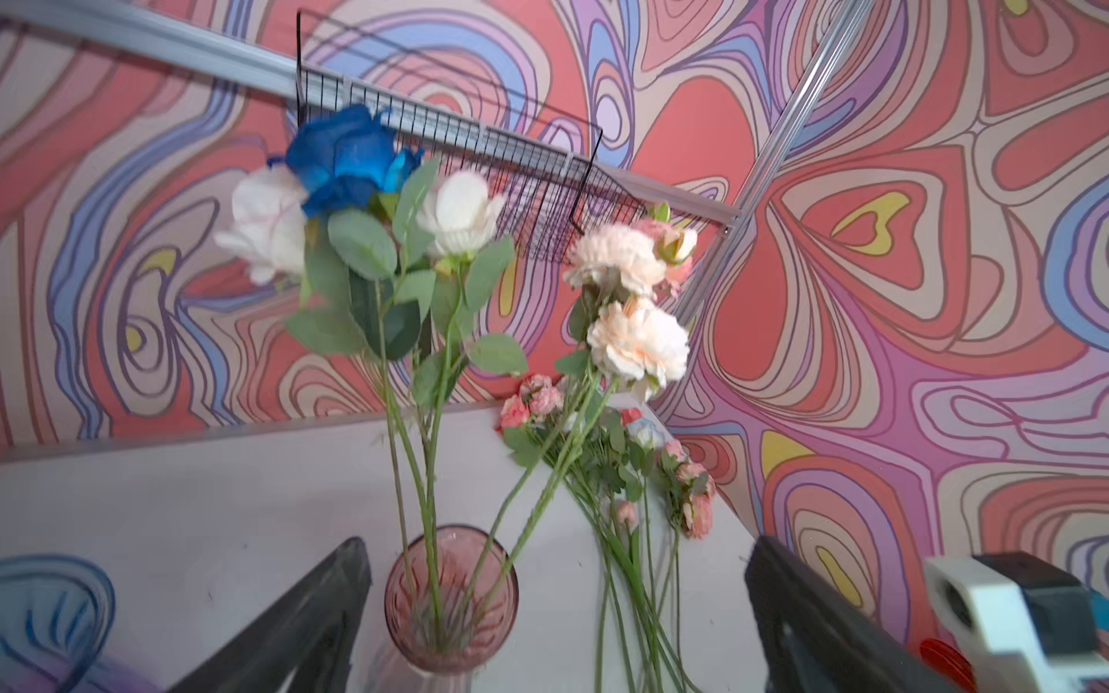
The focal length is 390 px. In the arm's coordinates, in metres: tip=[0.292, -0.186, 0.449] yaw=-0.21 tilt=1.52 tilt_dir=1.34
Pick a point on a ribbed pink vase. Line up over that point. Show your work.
Ribbed pink vase: at (475, 641)
Spot straight below the gripper: below the picture
Offset right in the picture: about 0.026 m
Offset up in the picture: about 0.089 m
Picture right, in the arm's axes = (cos(yaw), sin(yaw)) = (cos(-0.21), sin(-0.21)) = (0.978, -0.208)
Picture up, in the arm's axes = (-sin(yaw), cos(yaw)) = (0.208, 0.978)
Move = offset right * picture right + offset up * picture up = 0.026 * (0.978, -0.208) + 0.089 * (0.208, 0.978) = (0.044, 0.082) m
Target = tip + move = (0.292, -0.186) + (0.044, 0.082) = (0.336, -0.104) m
Length of the move = sqrt(0.044^2 + 0.082^2) = 0.093 m
Lined up to begin with (within 0.02 m)? 0.093 >= 0.02, so no
